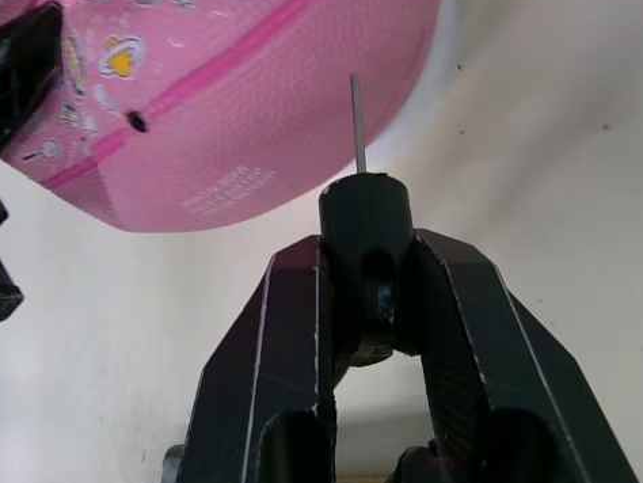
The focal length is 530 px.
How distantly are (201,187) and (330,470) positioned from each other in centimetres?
11.1

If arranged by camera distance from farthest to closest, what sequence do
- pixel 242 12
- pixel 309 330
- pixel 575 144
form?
pixel 575 144 → pixel 242 12 → pixel 309 330

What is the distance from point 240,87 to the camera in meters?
0.133

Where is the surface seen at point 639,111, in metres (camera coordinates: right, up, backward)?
(0.088, 0.036, -0.145)

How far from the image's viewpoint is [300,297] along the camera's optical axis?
7.5cm

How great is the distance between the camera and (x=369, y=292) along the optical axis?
86mm

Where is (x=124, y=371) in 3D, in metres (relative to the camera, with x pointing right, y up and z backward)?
(-0.125, -0.082, -0.336)

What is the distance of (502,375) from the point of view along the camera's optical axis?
0.209 feet

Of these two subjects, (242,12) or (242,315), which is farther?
(242,12)

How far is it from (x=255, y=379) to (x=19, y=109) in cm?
13.9

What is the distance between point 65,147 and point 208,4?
0.071 metres

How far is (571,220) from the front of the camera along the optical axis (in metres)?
0.156

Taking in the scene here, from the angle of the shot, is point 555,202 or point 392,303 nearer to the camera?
point 392,303

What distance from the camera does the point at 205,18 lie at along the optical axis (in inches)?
4.89

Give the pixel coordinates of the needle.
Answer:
[357,125]

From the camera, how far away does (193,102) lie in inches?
5.39

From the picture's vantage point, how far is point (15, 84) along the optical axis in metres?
0.152
